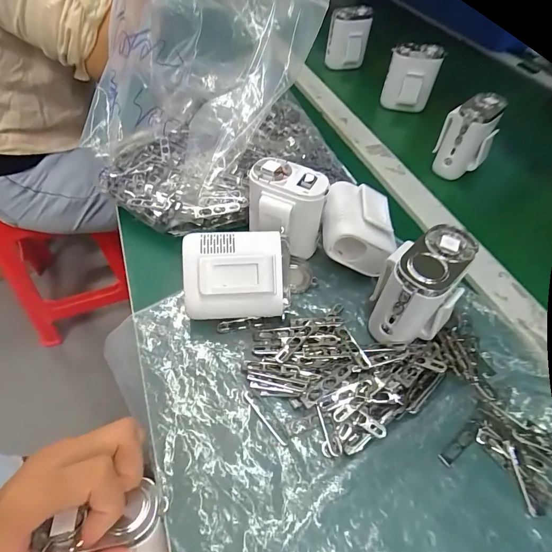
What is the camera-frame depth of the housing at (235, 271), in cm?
28.8
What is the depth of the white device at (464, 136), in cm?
42.9
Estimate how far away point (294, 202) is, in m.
0.292
